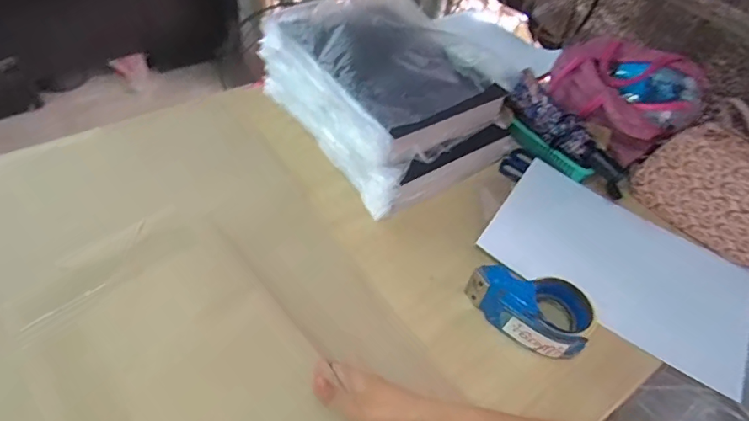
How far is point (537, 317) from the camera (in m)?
0.619
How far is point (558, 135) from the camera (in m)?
0.808
